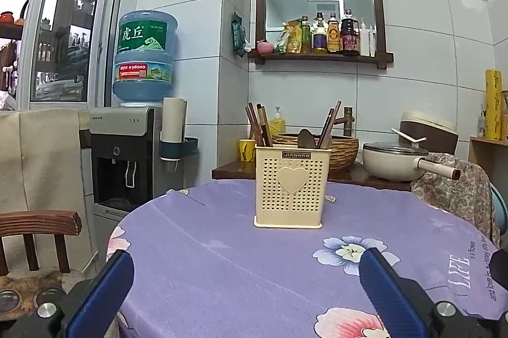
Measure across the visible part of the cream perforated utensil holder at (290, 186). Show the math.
Actual size ≈ 13.1 cm
Opposite edges: (256, 186), (325, 188)
Size in the image = √((325 - 256)² + (188 - 186)²) = 69 px
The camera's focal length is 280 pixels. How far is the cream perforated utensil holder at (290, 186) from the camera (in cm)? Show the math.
Distance from the camera = focal length × actual size / size in the image = 280 × 13.1 / 69 = 53.2 cm
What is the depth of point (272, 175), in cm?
51.4
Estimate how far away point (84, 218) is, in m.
1.07
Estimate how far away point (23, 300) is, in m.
0.34
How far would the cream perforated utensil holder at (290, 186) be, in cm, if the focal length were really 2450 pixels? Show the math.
Distance from the camera = focal length × actual size / size in the image = 2450 × 13.1 / 69 = 465.1 cm
